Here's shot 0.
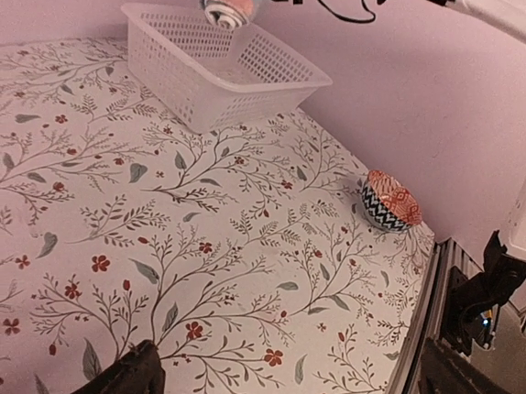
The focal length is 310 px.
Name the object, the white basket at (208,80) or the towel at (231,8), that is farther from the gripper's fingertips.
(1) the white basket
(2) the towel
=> (2)
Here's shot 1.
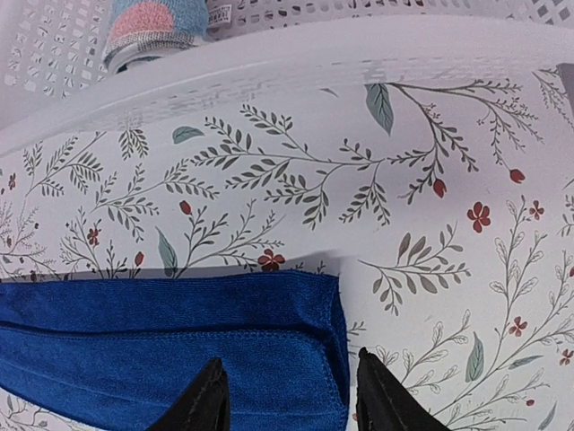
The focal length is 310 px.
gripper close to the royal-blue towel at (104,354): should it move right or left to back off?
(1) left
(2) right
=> (2)
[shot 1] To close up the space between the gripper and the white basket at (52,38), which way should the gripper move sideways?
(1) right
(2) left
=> (2)
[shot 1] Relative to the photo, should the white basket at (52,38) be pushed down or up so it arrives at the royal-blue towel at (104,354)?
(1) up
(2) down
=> (2)
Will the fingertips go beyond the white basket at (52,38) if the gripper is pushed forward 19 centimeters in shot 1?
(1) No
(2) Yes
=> (2)
